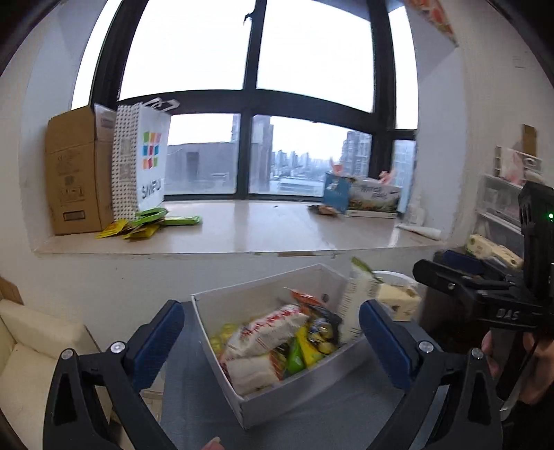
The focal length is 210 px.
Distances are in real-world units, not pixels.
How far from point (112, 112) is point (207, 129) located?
464 millimetres

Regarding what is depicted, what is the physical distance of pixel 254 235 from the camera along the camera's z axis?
0.57 metres

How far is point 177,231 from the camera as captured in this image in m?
0.56

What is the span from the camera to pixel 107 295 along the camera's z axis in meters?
0.43

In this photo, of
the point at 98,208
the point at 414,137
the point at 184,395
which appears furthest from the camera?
the point at 414,137

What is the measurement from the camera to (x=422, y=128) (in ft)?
2.25

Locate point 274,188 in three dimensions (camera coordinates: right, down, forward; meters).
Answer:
(0.002, -0.253, 1.027)

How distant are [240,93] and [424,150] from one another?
33.75 inches

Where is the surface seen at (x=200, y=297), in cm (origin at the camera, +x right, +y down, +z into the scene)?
(-12.3, 9.7, 33.6)

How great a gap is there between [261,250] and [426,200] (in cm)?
75.5

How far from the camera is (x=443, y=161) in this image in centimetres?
61.8

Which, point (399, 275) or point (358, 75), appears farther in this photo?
point (358, 75)

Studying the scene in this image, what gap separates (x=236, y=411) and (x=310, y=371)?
117mm

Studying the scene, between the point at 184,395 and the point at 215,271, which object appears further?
the point at 215,271

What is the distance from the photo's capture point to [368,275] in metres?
0.35

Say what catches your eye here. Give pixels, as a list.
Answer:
- white box (221, 343)
- cream sofa (31, 350)

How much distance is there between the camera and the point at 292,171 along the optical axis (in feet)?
3.32

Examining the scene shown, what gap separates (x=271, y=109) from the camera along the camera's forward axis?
33.13 inches
